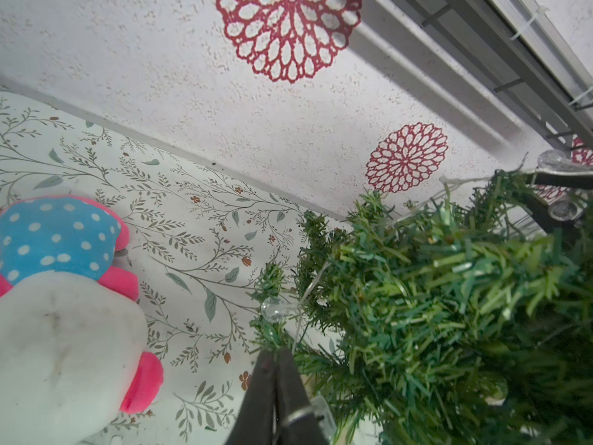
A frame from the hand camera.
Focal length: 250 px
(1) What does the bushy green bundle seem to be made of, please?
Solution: Plastic, like artificial garland.
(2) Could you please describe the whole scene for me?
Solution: A plush toy lies on a surface with a leafy floral pattern, next to a bushy bundle of artificial greenery. Behind them is a pale wall or panel with red lacy round designs, and a metal rack is at the top right. Dark gripper parts show at the bottom and right edges.
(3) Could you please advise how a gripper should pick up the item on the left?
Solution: Squeeze its soft body gently.
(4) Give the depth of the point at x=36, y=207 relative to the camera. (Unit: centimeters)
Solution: 20.0 cm.
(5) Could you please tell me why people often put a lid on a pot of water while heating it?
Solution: A lid traps heat and steam, so the water boils sooner.
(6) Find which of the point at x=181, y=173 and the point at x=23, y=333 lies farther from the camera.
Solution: The point at x=181, y=173.
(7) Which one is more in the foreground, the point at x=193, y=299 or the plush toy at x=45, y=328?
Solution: The plush toy at x=45, y=328.
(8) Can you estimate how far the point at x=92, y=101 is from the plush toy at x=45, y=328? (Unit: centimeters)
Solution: 41.0 cm.
